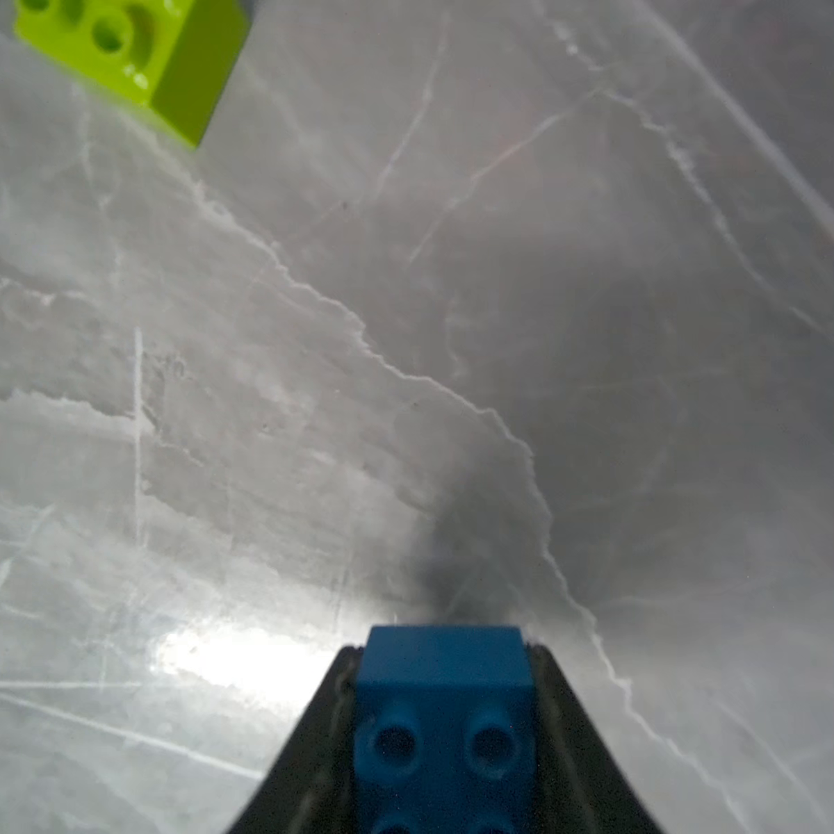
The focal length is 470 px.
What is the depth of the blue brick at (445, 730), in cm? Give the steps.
True span ≈ 2.9 cm
Endpoints: (355, 730), (534, 730)
Span in the image = 534 - 355 = 179 px
Depth = focal length * true span / span in the image = 470 * 2.9 / 179 = 7.6 cm
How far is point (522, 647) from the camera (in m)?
0.087
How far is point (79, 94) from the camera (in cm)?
11.4
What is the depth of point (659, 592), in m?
0.117
